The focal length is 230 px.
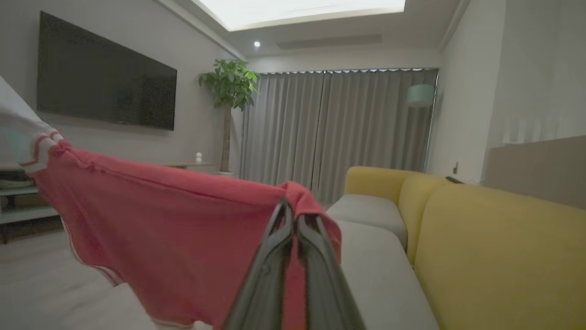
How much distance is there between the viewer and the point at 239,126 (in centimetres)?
391.5

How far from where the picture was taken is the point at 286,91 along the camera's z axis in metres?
3.661

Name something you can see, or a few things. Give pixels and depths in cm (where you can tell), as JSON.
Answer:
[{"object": "wall television", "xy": [105, 73], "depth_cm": 188.5}, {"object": "garment", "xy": [174, 229]}, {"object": "low shelf", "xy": [22, 201]}, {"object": "potted plant", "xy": [228, 87], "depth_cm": 299.8}]

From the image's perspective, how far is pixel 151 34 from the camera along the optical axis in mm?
2290

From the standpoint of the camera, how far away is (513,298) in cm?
37.9

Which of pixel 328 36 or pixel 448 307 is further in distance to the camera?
pixel 328 36

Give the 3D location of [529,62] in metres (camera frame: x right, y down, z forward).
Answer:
(1.275, -0.656, 1.146)

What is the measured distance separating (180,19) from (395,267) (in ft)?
10.865

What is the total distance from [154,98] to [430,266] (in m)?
2.784

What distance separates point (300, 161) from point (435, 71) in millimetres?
2213

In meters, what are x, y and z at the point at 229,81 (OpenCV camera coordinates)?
(-0.843, -1.336, 2.936)

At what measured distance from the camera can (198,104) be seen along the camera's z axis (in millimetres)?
3017

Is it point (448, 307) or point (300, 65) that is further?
point (300, 65)

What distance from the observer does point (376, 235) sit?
115.9 centimetres

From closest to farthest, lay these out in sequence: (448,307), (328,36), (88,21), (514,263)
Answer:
1. (514,263)
2. (448,307)
3. (88,21)
4. (328,36)

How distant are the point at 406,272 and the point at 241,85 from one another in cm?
301.2

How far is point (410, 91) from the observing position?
8.507 feet

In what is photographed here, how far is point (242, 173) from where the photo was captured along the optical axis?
13.078 feet
